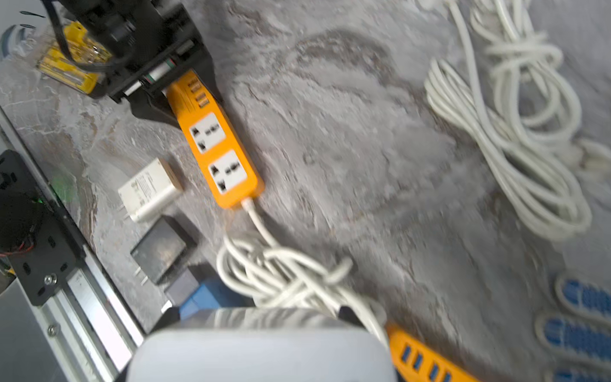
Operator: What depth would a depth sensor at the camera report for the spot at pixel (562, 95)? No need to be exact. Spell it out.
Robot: Thirty-one centimetres.
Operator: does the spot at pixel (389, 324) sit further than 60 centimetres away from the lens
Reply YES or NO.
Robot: NO.
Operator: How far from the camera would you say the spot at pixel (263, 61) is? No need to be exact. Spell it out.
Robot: Thirty-five centimetres.
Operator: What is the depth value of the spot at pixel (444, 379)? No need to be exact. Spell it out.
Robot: Twenty-six centimetres.
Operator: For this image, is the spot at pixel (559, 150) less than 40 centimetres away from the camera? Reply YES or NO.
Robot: YES.
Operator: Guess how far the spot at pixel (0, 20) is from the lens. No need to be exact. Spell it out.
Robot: Thirty-seven centimetres.
